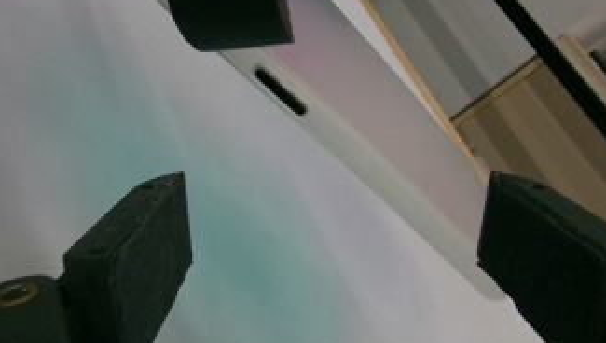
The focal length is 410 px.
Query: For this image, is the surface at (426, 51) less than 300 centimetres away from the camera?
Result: Yes
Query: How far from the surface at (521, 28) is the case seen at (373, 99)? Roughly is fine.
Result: Roughly 108 centimetres
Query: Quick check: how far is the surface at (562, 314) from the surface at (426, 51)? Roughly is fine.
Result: Roughly 154 centimetres
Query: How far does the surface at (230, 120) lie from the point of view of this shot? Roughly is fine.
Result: Roughly 24 centimetres
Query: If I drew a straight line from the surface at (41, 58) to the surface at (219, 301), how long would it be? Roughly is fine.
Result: Roughly 13 centimetres
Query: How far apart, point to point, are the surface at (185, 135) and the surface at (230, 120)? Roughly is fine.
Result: Roughly 3 centimetres
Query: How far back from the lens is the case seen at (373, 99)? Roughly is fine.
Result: Roughly 14 centimetres
